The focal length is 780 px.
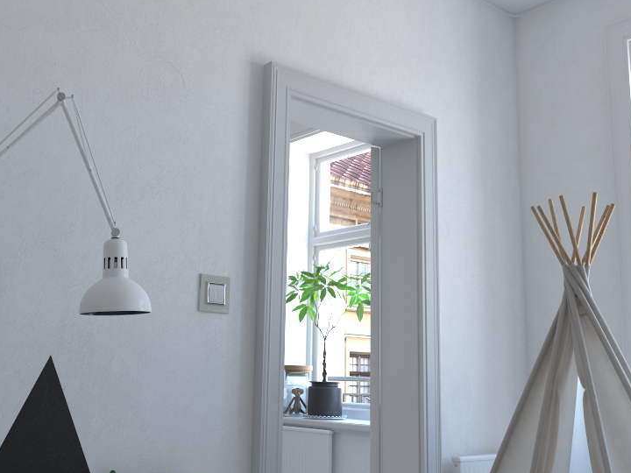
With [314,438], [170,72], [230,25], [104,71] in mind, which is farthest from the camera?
[314,438]

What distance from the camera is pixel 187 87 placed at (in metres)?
2.72

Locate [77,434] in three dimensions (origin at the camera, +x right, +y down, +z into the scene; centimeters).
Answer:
(-71, 59, 230)

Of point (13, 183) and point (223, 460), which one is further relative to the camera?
point (223, 460)

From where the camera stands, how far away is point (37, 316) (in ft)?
7.42

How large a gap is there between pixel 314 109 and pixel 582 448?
5.56 ft

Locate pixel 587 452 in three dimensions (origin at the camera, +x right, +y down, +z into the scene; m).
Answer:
(1.05, 0.83, 3.08)

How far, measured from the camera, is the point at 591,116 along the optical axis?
3768 mm

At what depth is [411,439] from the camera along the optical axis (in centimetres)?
327

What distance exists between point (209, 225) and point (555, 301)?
1.89 meters

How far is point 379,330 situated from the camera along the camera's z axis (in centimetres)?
350

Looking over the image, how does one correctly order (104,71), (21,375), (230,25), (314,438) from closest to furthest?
1. (21,375)
2. (104,71)
3. (230,25)
4. (314,438)

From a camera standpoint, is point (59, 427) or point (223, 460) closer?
point (59, 427)

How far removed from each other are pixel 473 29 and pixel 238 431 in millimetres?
2364

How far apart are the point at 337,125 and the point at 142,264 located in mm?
1185

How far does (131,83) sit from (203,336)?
2.92 ft

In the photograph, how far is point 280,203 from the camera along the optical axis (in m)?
2.88

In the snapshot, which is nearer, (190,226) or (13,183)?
(13,183)

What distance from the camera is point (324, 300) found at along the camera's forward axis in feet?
18.2

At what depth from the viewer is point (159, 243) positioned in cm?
257

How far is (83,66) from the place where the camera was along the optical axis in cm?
246

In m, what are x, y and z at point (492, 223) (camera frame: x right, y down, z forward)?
(0.85, -0.06, 3.81)

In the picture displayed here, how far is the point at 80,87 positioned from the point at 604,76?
2.50 m
